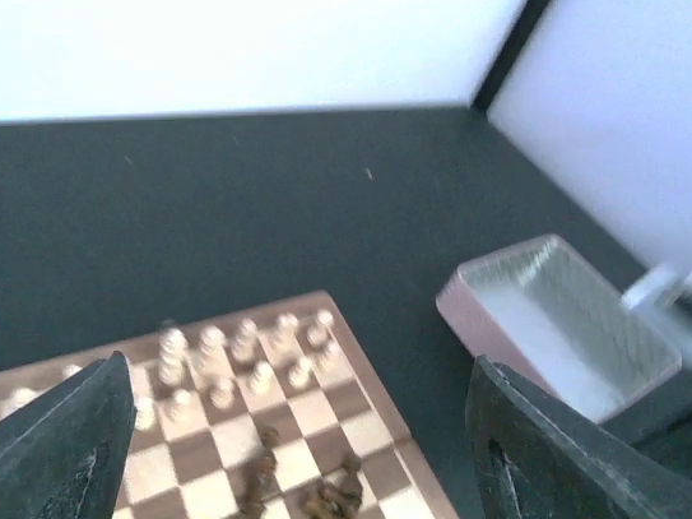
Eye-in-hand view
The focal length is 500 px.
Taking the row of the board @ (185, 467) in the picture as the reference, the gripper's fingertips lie above it.
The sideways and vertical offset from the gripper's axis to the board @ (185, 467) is 0.078 m to the left and 0.219 m down.
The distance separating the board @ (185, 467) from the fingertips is 0.277 m.
